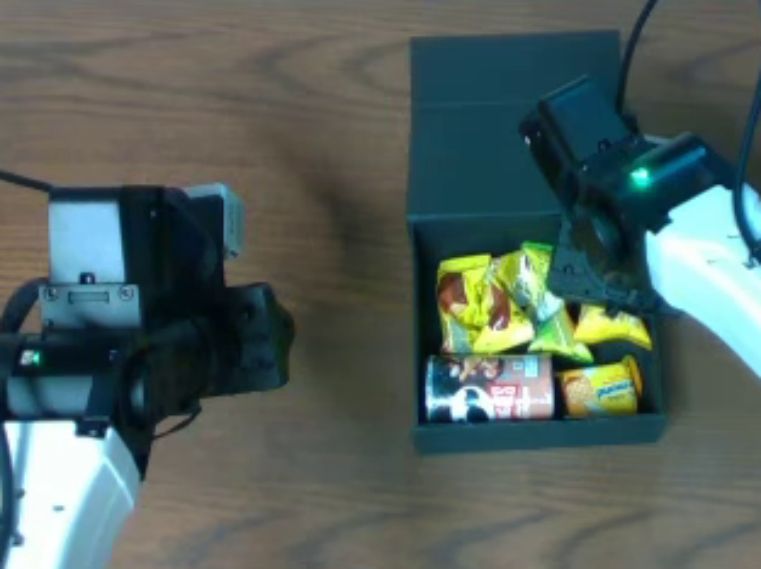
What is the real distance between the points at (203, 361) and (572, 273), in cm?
27.0
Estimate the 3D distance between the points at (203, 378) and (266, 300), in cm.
6.3
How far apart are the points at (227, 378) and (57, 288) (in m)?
0.142
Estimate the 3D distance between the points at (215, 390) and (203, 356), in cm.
5.8
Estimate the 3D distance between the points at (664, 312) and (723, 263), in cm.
22.4
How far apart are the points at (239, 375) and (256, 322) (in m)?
0.036
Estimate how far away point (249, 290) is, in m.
0.678
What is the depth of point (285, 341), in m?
0.754
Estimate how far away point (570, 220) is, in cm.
79.0
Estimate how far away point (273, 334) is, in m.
0.681
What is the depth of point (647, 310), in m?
0.785
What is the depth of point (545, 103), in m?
0.673
